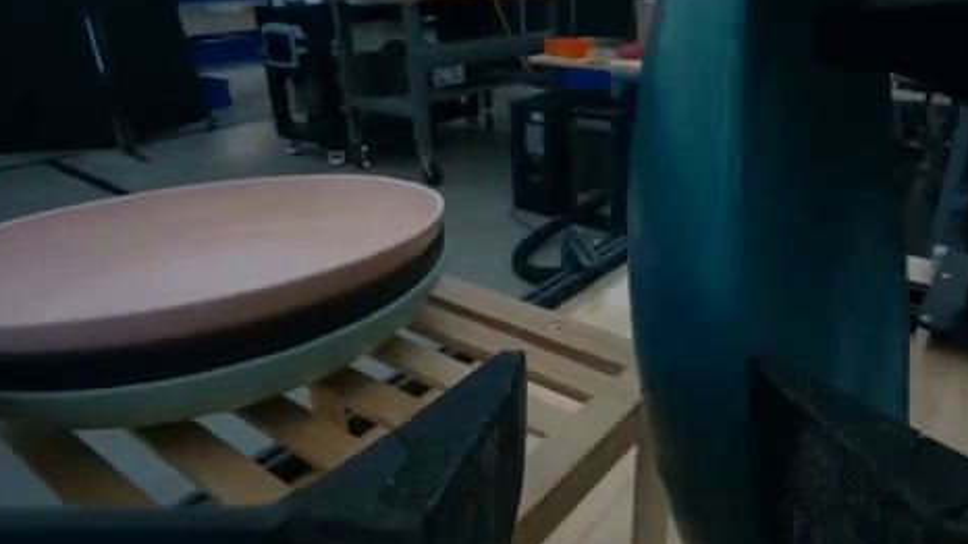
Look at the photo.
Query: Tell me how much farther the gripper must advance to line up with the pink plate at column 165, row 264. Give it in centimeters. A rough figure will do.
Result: 18 cm.
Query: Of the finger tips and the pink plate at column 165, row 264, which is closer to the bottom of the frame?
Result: The finger tips are nearer the bottom of the frame than the pink plate at column 165, row 264.
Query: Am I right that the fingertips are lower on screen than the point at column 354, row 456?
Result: No.
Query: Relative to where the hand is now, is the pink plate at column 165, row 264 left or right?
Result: My answer: left.
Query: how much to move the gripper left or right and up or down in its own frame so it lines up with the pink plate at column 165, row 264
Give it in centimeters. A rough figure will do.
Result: You'd move 19 cm left and 4 cm down.
